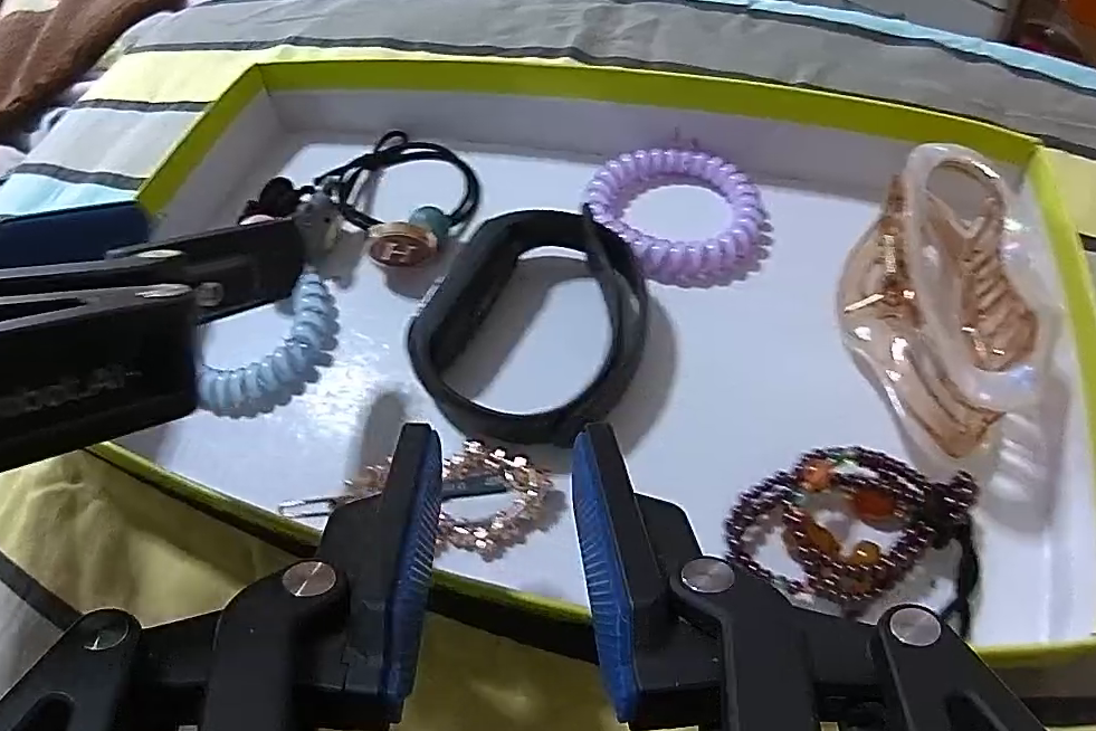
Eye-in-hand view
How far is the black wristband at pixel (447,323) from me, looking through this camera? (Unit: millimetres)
Approximately 170 millimetres.
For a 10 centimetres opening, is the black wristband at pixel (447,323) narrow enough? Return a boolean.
True
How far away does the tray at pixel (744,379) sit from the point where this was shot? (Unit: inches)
Approximately 6.5 inches.
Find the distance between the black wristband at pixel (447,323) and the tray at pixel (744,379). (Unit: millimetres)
Approximately 76 millimetres.
